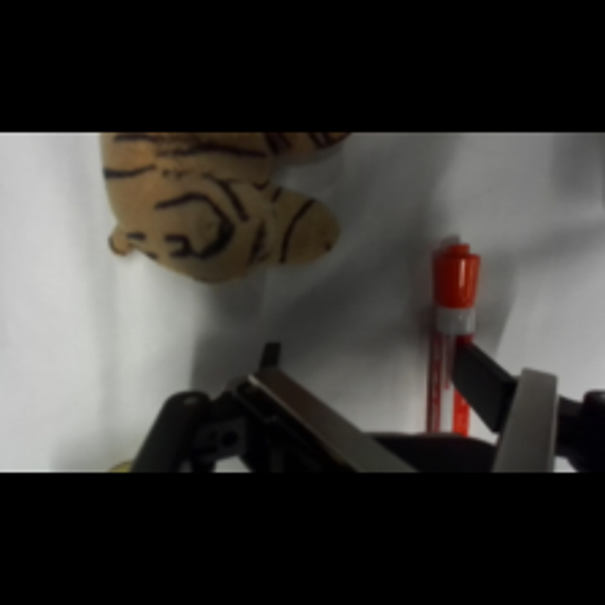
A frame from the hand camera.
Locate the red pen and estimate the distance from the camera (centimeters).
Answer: (449, 330), 16 cm
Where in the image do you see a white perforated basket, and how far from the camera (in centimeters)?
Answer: not visible
